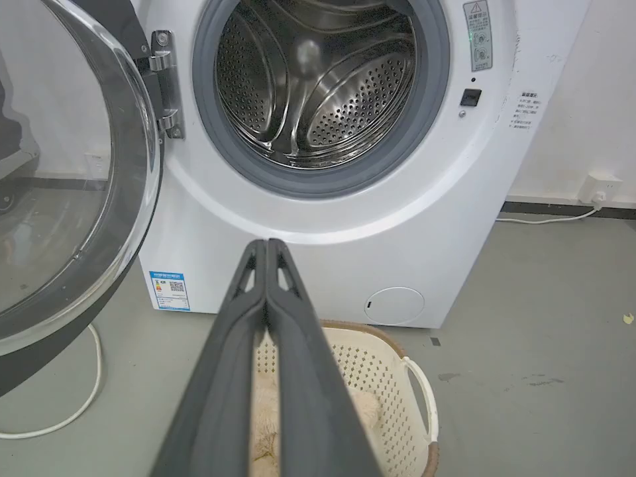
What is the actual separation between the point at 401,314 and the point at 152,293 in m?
0.51

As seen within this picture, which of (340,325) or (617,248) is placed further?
(617,248)

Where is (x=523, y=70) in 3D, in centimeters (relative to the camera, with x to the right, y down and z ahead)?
(25.4, -20.8, 41.9)

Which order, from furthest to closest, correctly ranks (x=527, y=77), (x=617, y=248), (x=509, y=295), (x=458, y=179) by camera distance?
(x=617, y=248), (x=509, y=295), (x=458, y=179), (x=527, y=77)

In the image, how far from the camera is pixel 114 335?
0.63m

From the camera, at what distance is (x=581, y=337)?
0.78 m

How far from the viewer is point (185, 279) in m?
0.61

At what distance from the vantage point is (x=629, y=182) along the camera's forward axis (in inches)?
45.42

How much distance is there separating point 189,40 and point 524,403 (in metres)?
0.82

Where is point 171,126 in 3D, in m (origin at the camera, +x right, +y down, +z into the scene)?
(-0.208, -0.159, 0.433)

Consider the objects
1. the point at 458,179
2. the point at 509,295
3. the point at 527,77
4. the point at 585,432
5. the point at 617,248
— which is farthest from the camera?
the point at 617,248

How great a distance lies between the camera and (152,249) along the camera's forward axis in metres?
0.56

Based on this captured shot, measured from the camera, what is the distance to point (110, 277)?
0.30 m

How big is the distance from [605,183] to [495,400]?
898 millimetres

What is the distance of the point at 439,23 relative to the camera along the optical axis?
400 millimetres

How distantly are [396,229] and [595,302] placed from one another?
2.209 feet

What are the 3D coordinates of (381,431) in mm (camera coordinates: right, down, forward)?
(100, 306, 530)

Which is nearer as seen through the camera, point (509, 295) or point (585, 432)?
point (585, 432)

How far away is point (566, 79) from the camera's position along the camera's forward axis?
0.94m

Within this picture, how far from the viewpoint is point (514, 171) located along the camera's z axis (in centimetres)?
50.1

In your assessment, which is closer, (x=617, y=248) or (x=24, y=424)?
(x=24, y=424)

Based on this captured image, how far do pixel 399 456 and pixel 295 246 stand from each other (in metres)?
0.34

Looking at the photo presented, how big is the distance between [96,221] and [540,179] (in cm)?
126.8
